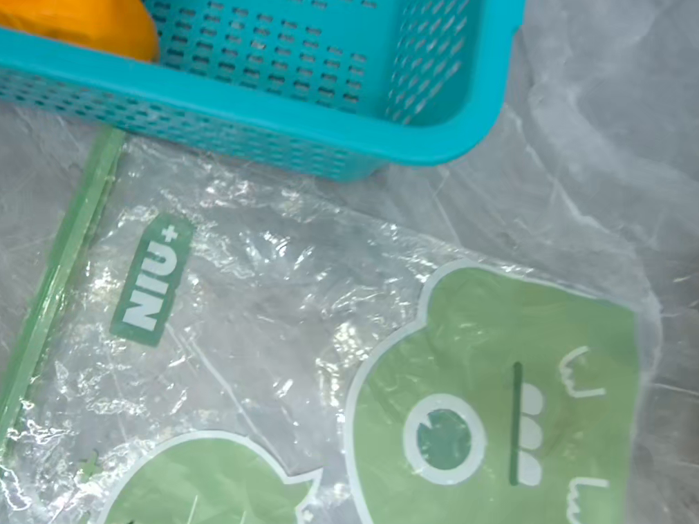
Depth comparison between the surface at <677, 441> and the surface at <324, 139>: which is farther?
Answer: the surface at <677, 441>
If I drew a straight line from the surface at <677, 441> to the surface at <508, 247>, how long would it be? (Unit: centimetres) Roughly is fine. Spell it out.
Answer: fourteen centimetres
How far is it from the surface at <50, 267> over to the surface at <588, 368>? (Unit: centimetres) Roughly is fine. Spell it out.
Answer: twenty-nine centimetres
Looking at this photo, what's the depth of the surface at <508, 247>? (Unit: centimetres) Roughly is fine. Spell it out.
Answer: twenty-eight centimetres
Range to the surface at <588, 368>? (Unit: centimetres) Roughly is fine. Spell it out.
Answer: twenty-five centimetres
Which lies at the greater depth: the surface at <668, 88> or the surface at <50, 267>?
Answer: the surface at <668, 88>
